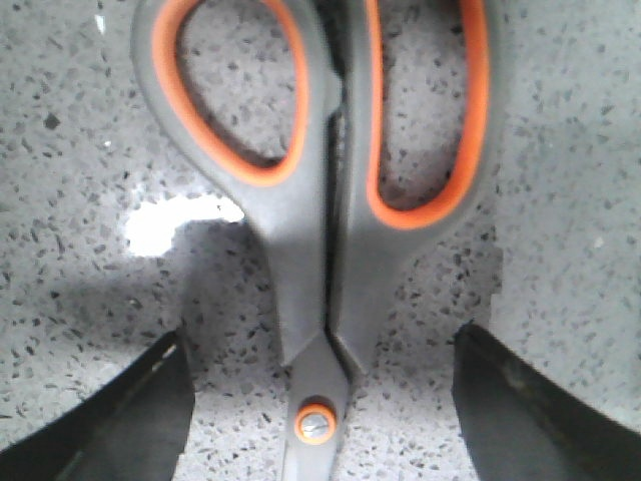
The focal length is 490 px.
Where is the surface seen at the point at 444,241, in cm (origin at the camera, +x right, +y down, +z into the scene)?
(3.0, 0.3, 12.4)

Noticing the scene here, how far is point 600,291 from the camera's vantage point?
13.0cm

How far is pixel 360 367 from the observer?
120mm

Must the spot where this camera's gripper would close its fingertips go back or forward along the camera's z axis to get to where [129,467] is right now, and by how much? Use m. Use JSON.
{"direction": "back", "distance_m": 0.038}

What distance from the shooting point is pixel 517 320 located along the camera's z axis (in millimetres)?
131

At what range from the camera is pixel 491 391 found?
0.093 m

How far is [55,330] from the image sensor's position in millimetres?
126

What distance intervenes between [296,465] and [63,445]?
0.241 feet

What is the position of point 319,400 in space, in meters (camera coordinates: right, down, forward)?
(-0.001, 0.043, 0.125)

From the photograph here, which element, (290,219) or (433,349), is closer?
(290,219)

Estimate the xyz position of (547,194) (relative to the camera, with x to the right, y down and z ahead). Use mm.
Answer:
(56, -9, 123)

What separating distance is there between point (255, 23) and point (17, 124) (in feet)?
0.195

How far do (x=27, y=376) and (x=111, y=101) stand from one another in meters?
0.074

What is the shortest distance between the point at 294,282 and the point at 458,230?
1.71 inches

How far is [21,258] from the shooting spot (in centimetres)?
12.1

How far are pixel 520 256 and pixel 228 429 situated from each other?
90 mm

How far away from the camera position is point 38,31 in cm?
10.9

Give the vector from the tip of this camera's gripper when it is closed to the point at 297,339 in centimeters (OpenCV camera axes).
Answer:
(-0.7, -0.5, 0.2)

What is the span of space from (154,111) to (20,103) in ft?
0.111

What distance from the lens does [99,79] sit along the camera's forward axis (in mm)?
112

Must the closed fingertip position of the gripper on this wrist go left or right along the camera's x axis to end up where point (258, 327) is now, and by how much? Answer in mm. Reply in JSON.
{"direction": "left", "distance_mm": 18}

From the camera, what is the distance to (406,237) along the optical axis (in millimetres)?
112

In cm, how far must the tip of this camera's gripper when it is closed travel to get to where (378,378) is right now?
2.3

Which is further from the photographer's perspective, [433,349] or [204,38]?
[433,349]
